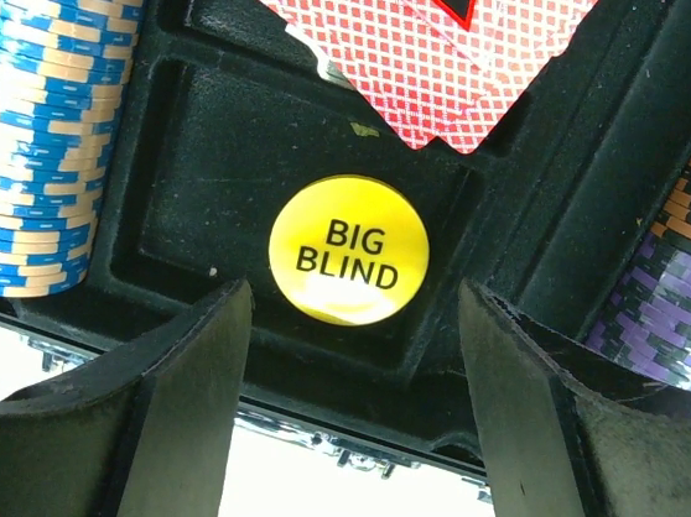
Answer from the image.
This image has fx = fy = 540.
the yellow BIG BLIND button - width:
5.0 centimetres.
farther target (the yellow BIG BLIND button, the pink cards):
The yellow BIG BLIND button.
